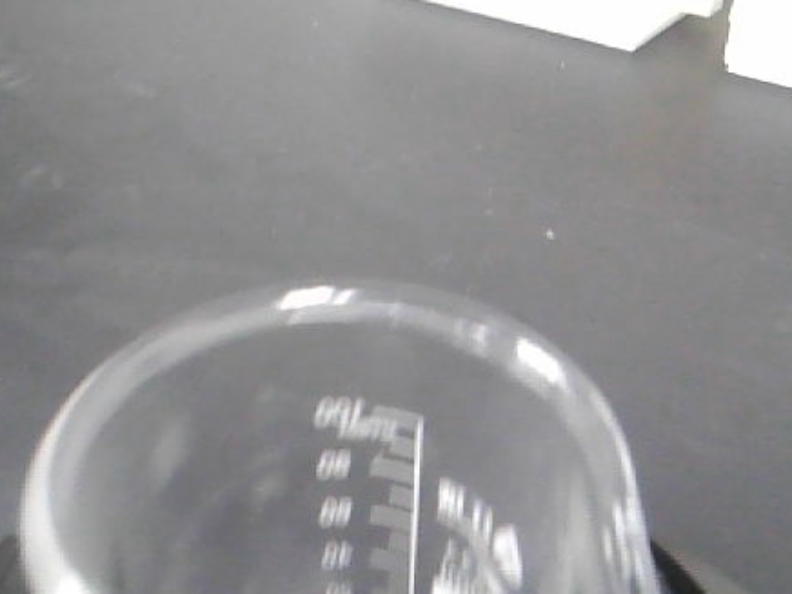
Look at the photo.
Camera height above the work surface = 15 centimeters
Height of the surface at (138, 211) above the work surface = 0 centimeters
